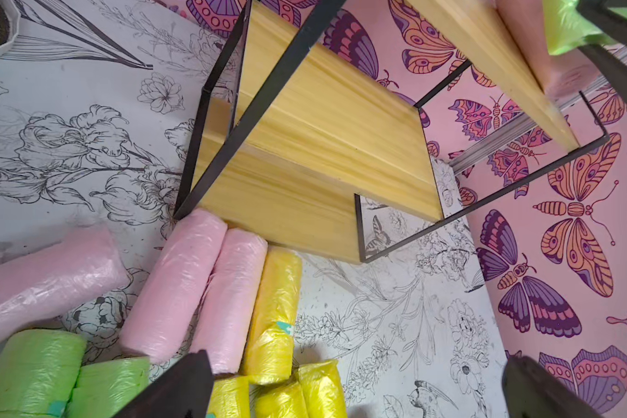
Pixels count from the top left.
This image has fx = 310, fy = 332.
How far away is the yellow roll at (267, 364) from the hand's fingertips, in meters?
0.278
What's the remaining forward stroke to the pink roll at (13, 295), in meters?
0.113
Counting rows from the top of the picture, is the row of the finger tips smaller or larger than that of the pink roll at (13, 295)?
larger
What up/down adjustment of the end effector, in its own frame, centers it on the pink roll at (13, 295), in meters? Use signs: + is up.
-0.078
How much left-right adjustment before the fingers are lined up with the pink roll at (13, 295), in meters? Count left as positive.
+0.257
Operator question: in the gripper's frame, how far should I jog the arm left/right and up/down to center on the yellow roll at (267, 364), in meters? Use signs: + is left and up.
(+0.097, -0.209)
